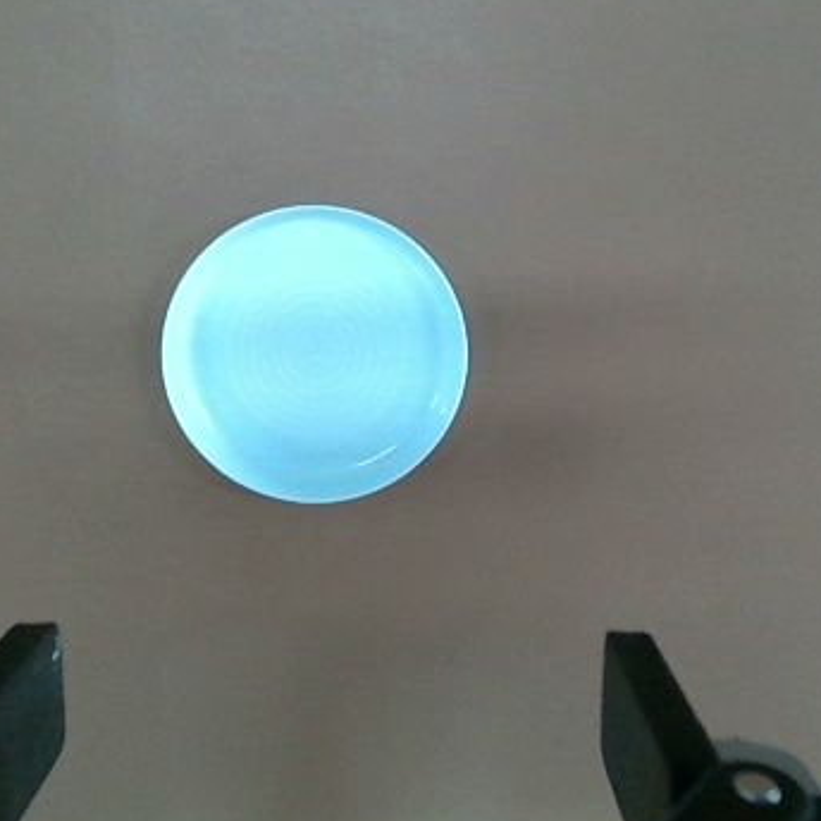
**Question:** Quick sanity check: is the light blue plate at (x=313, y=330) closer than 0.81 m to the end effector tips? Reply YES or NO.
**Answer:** YES

